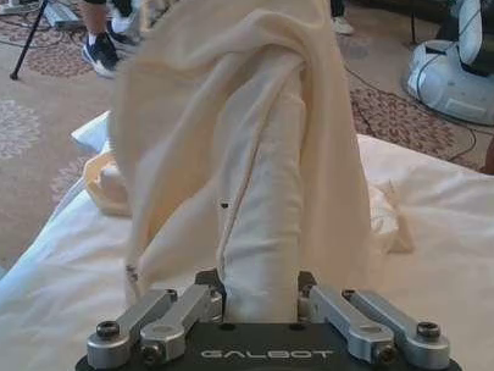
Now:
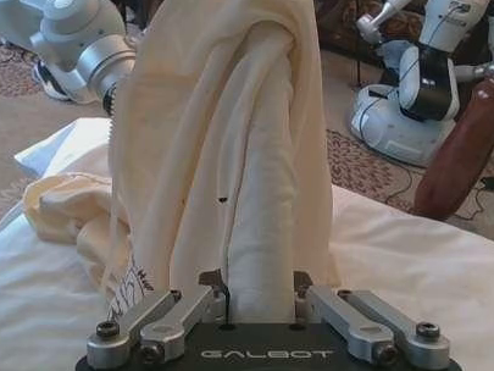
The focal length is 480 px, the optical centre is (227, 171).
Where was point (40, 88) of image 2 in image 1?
[90, 67]
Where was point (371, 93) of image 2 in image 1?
[428, 50]
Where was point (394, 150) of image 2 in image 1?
[455, 109]
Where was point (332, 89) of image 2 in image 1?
[386, 49]
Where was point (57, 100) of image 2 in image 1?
[107, 78]
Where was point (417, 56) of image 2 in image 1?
[479, 7]
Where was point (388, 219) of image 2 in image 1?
[460, 179]
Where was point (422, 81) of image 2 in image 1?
[485, 32]
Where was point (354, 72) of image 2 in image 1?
[408, 29]
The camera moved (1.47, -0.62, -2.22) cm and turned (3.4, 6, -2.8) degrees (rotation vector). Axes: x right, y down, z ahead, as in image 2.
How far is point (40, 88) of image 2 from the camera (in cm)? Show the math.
Same point in image 1: (90, 67)
Lens distortion: small
With the camera's turn undone = (90, 67) rotated by (-3.4, -6, 2.8) degrees = (41, 85)
Shift in y = 85 - 88 = -3 px, too small to triangulate
Depth: about 212.6 cm
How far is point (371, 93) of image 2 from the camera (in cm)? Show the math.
Same point in image 1: (428, 50)
Lens distortion: small
With the camera's turn undone = (428, 50) rotated by (-3.4, -6, 2.8) degrees = (374, 92)
Shift in x = 374 - 371 = 3 px, too small to triangulate
Depth: about 265.0 cm
